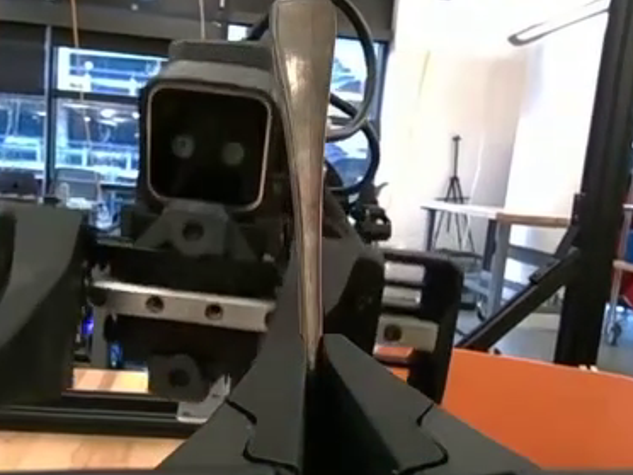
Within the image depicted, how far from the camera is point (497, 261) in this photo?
3883 millimetres

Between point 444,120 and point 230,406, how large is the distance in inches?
182.24

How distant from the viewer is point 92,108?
4157 millimetres

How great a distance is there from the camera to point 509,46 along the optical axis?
445.2 cm

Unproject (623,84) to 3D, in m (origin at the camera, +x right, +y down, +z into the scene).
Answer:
(0.314, -0.157, 0.606)

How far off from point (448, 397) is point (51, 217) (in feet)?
1.708

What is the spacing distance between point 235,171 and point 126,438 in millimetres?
460

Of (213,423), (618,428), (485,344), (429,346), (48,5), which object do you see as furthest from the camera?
(48,5)

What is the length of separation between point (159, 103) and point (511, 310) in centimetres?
53.8

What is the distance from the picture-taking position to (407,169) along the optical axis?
4.542 metres

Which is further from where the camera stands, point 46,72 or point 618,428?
point 46,72

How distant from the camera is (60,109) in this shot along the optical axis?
4107 mm

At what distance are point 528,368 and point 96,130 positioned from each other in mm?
4194

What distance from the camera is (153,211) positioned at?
7.69 inches

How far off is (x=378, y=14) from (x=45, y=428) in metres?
4.599

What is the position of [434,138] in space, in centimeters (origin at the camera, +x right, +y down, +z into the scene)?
(91.8, -77.5, 450.2)

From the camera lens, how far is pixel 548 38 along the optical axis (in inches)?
167.34

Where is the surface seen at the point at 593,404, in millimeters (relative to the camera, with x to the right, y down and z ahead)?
(274, 167, 567)

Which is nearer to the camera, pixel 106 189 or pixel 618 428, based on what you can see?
pixel 618 428

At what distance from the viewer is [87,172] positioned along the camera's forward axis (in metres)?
4.179

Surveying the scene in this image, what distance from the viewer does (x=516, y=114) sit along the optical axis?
14.723ft

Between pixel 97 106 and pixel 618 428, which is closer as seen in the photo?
pixel 618 428

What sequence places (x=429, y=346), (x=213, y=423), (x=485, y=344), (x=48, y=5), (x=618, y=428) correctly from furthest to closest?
(x=48, y=5) > (x=485, y=344) > (x=618, y=428) > (x=429, y=346) > (x=213, y=423)
